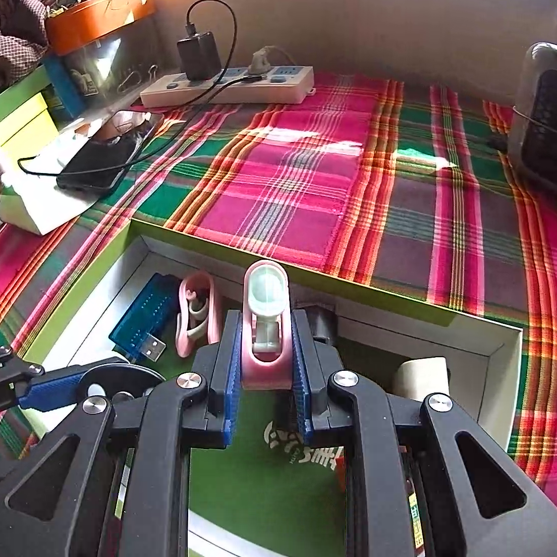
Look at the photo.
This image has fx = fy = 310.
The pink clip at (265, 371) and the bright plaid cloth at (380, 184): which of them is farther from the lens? That would be the bright plaid cloth.
